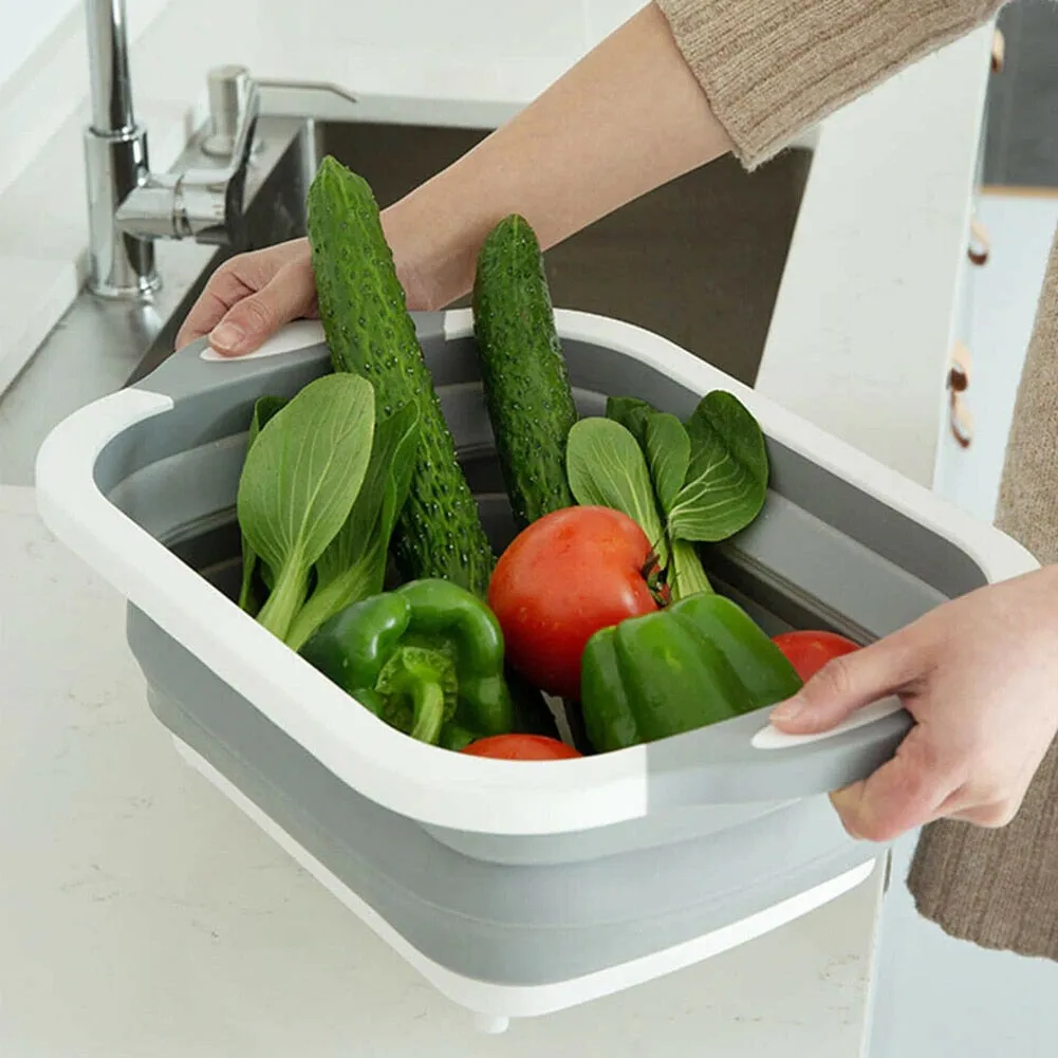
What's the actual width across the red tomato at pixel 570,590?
That'd be about 6.7 centimeters.
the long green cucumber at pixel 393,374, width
3.5 centimeters, roughly.
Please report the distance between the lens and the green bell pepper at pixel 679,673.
Estimated at 83.6 centimeters.
